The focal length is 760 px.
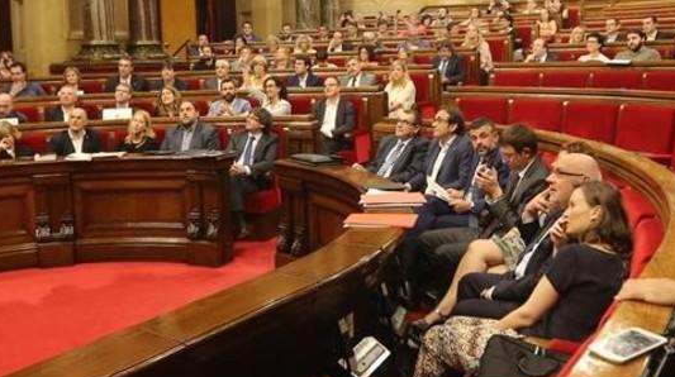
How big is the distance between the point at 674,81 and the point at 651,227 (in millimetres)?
3366

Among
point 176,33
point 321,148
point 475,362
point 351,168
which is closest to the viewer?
point 475,362

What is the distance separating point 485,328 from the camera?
7.73 feet

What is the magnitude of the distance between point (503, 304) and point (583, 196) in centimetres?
62

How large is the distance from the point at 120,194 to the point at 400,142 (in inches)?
70.8

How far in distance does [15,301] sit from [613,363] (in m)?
3.72

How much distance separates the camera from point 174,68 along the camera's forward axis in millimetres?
9700

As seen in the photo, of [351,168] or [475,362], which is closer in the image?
[475,362]

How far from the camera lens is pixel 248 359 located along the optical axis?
204 centimetres

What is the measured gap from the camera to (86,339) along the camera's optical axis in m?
3.60

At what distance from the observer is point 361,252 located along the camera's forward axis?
252 cm

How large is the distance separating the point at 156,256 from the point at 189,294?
29.2 inches

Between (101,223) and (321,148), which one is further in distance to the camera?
(321,148)

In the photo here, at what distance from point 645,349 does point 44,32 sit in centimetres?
999

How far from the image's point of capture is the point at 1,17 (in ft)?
33.8

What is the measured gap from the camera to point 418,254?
11.9 feet

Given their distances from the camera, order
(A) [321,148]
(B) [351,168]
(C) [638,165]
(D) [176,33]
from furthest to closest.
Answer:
1. (D) [176,33]
2. (A) [321,148]
3. (B) [351,168]
4. (C) [638,165]

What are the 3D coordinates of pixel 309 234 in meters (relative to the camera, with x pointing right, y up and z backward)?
(-0.16, -0.26, -4.47)

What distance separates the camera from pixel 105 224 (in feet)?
16.1

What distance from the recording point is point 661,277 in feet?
4.57

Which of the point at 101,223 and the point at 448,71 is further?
the point at 448,71

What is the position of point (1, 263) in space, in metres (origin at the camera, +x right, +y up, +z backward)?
(-2.01, -0.44, -4.71)

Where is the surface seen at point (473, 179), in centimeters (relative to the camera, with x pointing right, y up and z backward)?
(71, 5, -395)
